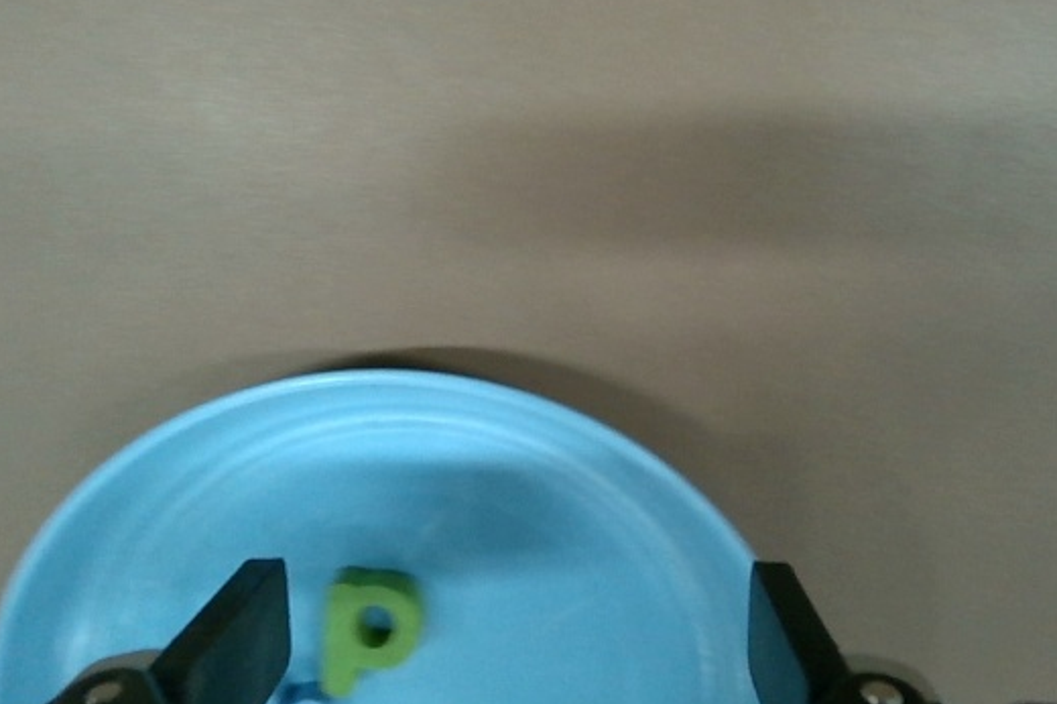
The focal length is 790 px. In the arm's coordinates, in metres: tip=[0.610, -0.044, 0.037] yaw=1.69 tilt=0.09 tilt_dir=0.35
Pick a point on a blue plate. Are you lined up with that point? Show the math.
Blue plate: pixel (584, 485)
Spot straight below the gripper: (524, 524)
Error right in the image ≈ 0.015 m
Error up in the image ≈ 0.011 m
Image right, in the arm's axes = (cos(yaw), sin(yaw)) = (cos(1.69), sin(1.69)) = (-0.119, 0.993)
Image up, in the arm's axes = (-sin(yaw), cos(yaw)) = (-0.993, -0.119)
Move = error right * image right + error up * image up = 0.015 * (-0.119, 0.993) + 0.011 * (-0.993, -0.119) = (-0.013, 0.014) m
Target = tip + move = (0.610, -0.044) + (-0.013, 0.014) = (0.597, -0.030) m
Distance to move = sqrt((-0.013)^2 + 0.014^2) = 0.019 m
Lined up (within 0.02 m)? 0.019 < 0.02, so yes
